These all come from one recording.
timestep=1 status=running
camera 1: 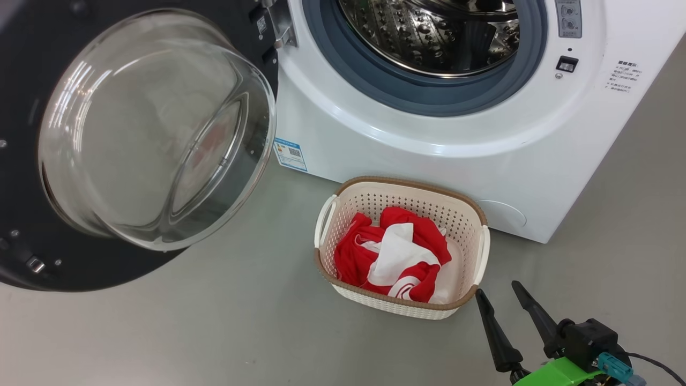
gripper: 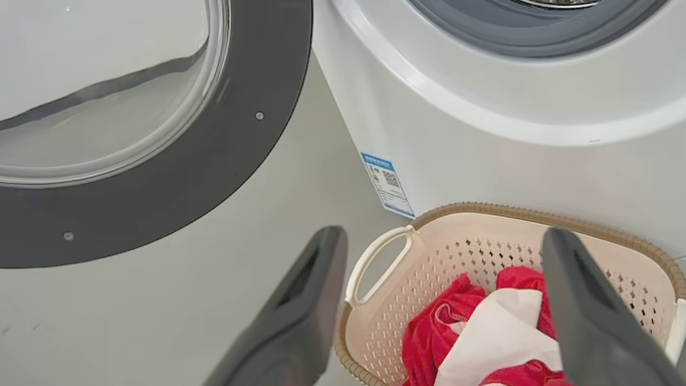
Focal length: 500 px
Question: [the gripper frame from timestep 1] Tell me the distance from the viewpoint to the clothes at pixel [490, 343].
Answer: 17.5 inches

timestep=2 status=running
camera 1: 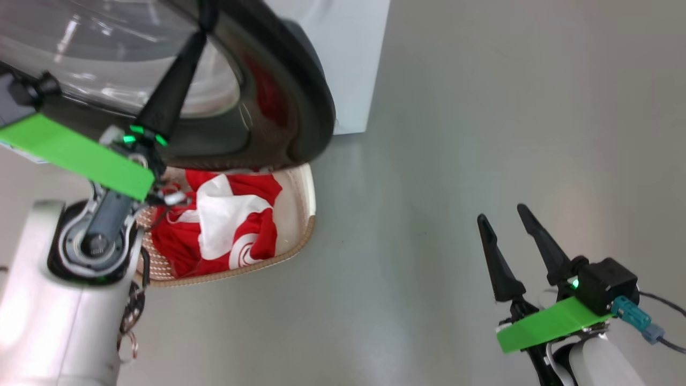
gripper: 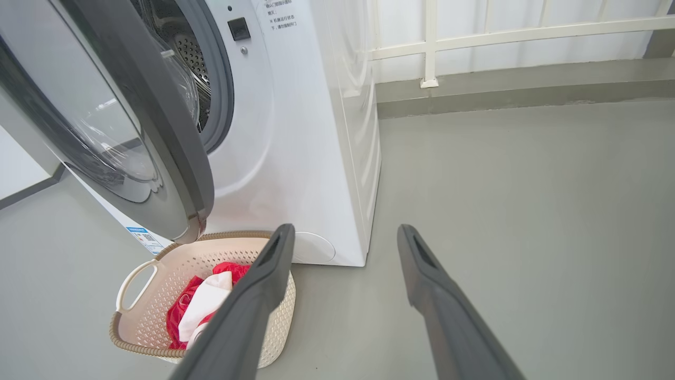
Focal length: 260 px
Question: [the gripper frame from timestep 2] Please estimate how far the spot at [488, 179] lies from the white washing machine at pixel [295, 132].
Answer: 24.3 inches

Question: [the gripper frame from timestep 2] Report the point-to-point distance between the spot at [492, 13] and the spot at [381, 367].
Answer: 50.8 inches

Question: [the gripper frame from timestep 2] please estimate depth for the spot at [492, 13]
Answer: 38.8 inches

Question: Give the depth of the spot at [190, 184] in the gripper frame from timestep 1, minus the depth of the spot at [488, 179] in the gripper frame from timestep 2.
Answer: -8.2 inches

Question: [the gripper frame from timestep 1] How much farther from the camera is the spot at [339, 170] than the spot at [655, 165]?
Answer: 24.6 inches

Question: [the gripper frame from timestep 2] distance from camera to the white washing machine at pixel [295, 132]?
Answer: 14.5 inches

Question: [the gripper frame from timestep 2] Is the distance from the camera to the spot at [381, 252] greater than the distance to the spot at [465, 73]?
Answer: No

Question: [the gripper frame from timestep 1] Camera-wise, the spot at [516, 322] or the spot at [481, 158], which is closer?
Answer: The spot at [516, 322]

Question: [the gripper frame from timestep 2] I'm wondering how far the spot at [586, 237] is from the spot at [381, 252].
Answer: 17.5 inches

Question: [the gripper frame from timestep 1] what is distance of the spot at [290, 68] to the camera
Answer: 21.2 inches

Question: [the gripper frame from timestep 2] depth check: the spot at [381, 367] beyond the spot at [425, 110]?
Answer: No

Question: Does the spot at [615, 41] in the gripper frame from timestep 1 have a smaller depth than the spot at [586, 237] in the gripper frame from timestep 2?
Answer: Yes

